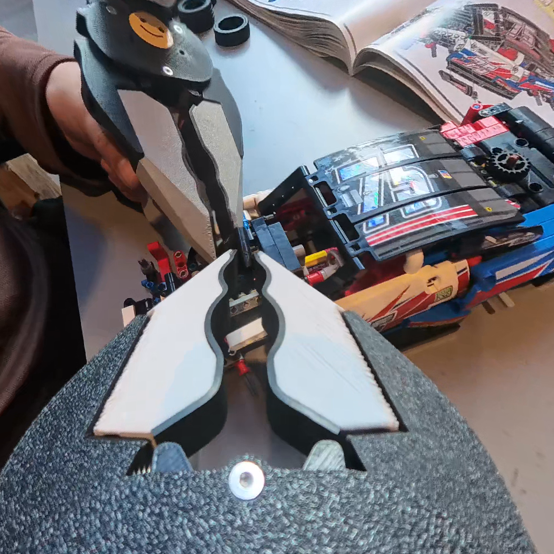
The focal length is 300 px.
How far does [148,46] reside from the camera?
171mm

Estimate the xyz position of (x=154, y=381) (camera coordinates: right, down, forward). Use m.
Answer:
(-0.030, 0.025, 0.070)

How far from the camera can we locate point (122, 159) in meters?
0.170

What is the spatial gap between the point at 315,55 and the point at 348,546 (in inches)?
16.35

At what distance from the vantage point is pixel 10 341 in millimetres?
207

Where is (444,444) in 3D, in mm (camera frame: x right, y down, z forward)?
(33, 34, 64)

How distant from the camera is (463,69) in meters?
0.284

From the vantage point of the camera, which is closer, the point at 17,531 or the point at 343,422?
the point at 17,531

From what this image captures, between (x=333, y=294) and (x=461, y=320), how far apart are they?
89 mm

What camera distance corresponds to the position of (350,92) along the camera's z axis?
31.4 centimetres

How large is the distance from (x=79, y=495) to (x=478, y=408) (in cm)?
19.9

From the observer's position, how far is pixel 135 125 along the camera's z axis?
15.3cm

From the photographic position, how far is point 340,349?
0.085m

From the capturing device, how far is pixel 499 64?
289 millimetres

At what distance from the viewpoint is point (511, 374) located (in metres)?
0.188

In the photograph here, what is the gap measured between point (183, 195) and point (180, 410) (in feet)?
0.390

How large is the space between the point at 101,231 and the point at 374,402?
10.30 inches

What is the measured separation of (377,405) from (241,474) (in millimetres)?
34

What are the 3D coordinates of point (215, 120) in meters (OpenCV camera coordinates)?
(-0.039, -0.096, 0.188)
